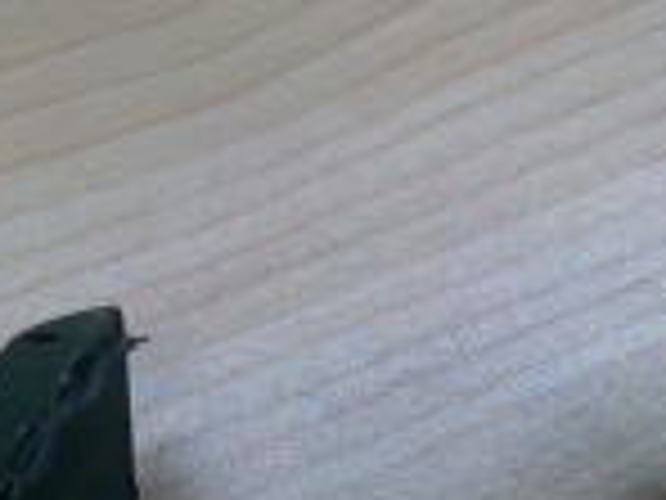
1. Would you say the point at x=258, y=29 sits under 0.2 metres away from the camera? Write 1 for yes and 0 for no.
1
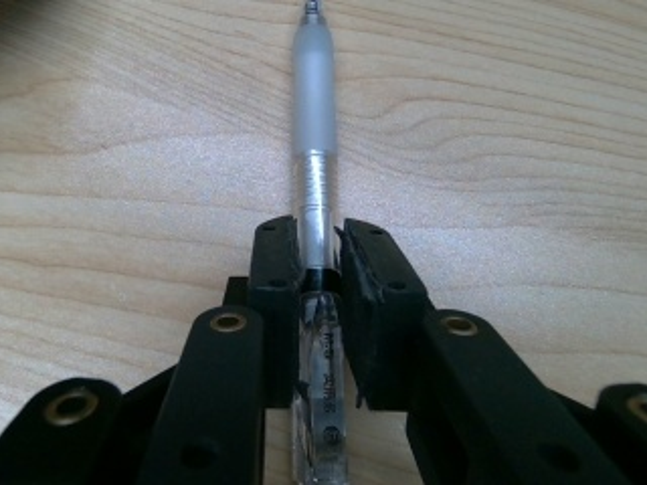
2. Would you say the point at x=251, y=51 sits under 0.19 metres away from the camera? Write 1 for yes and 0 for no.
1
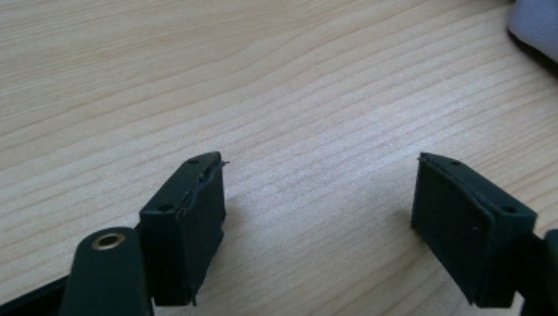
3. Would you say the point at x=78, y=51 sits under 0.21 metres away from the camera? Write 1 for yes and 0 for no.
1
